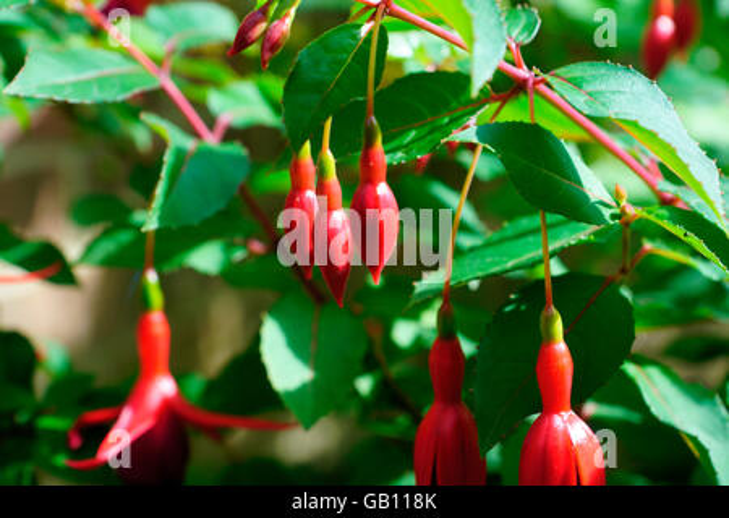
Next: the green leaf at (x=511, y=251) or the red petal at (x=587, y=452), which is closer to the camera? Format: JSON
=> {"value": "red petal"}
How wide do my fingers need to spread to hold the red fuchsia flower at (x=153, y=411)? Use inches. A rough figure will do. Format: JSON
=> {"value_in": 2}
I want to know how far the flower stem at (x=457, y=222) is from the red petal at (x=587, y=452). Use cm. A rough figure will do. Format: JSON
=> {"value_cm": 6}
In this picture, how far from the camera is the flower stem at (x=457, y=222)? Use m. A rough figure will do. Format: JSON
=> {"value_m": 0.24}
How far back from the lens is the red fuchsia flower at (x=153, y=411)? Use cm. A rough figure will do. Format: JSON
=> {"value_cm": 29}
